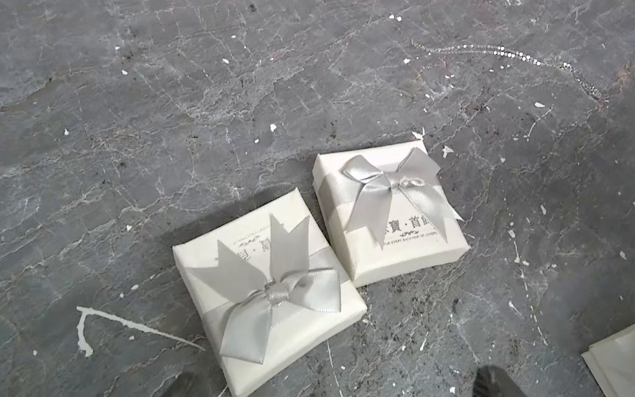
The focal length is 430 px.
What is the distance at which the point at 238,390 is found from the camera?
20.4cm

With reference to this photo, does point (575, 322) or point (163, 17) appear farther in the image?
point (163, 17)

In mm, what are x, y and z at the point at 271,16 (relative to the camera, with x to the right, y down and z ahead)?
(-40, -151, 370)

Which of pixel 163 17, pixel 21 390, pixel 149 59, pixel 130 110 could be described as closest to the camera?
pixel 21 390

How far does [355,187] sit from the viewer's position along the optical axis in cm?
25.4

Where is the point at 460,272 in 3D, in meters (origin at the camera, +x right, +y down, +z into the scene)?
(0.094, 0.044, 0.285)

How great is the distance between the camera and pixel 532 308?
280mm

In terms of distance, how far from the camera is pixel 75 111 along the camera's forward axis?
0.982 ft

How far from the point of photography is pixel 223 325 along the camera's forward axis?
0.211m

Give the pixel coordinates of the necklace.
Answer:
(493,50)

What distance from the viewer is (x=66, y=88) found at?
30.6 cm

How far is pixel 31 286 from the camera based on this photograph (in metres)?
0.247

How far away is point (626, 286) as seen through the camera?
0.297 m

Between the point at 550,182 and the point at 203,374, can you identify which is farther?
the point at 550,182

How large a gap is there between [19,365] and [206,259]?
10.2 centimetres

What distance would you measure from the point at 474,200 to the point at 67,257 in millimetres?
262

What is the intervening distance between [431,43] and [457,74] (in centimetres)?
3.9

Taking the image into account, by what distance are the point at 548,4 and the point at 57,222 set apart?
0.488 meters
